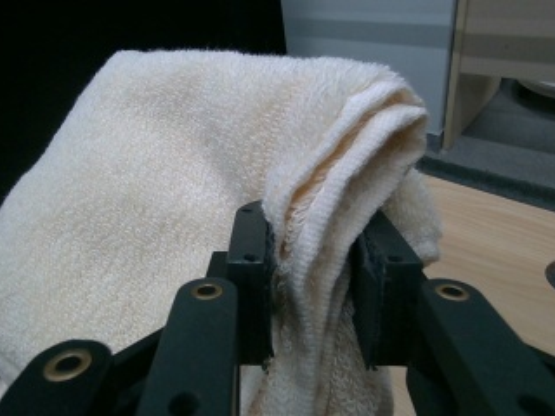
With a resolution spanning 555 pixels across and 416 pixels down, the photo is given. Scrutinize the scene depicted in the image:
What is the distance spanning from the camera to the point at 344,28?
4.790 feet

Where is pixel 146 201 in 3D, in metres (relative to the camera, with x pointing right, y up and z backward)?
(-0.040, 0.002, -0.114)

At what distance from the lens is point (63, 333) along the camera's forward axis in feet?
0.346

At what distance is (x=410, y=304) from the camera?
0.242 feet

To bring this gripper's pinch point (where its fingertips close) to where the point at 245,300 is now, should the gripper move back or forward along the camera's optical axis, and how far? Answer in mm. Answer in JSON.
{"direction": "back", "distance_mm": 37}

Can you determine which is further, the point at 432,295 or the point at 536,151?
the point at 536,151

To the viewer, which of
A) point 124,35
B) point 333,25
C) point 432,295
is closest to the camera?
point 432,295

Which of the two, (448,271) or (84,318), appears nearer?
(84,318)

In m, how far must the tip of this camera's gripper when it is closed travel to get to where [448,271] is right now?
0.320

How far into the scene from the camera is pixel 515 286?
0.354 m

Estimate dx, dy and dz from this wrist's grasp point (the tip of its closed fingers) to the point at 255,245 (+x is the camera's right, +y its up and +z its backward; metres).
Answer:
(-0.012, -0.001, 0.034)

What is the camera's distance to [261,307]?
0.249 ft

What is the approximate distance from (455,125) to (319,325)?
1605mm

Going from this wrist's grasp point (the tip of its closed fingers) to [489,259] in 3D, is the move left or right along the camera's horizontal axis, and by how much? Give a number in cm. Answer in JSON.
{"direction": "right", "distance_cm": 20.8}

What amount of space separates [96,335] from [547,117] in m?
1.917

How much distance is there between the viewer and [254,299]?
0.247ft

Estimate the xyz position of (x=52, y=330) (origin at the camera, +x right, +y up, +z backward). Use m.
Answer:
(-0.064, -0.035, -0.107)

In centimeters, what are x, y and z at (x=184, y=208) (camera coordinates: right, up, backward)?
(-2.7, 0.0, -10.8)

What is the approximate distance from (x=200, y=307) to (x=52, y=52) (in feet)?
3.576

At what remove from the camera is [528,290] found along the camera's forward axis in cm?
34.9

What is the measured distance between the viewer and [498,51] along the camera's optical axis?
1213 mm

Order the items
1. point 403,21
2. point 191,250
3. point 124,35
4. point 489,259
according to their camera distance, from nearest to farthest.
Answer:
point 191,250 < point 489,259 < point 124,35 < point 403,21

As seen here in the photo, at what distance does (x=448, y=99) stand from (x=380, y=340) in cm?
151.1

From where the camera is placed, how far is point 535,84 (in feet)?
5.247

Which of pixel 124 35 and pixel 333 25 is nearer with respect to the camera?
pixel 124 35

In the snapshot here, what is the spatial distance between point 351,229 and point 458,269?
346 mm

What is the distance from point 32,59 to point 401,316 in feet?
3.562
